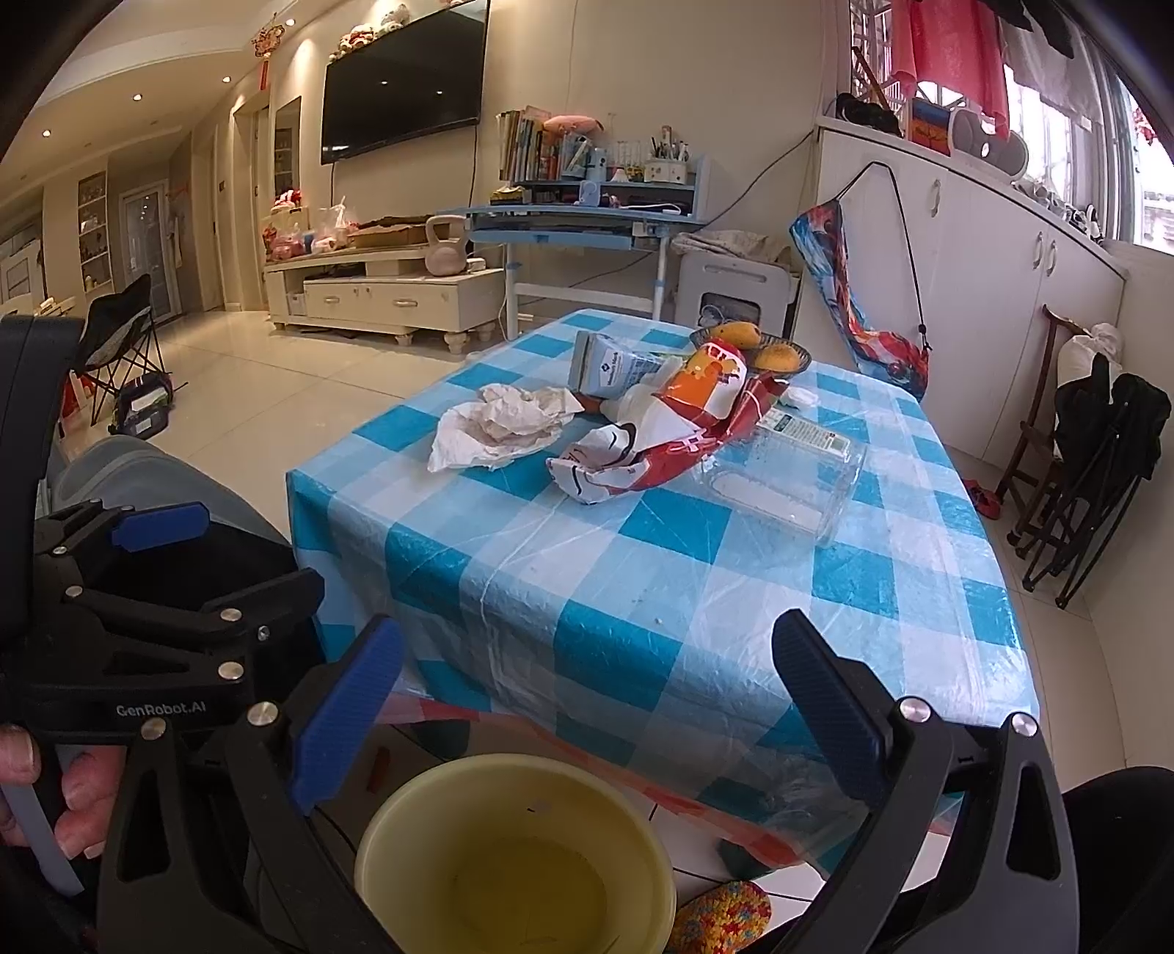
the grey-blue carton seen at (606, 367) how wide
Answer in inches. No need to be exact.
2
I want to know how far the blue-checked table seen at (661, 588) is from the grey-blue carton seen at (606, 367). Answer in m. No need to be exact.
0.17
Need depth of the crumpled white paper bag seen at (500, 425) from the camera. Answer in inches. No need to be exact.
11
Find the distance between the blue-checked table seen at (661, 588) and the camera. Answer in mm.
209
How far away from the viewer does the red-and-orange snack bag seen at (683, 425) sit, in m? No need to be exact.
0.22
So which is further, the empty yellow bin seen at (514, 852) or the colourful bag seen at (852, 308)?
colourful bag
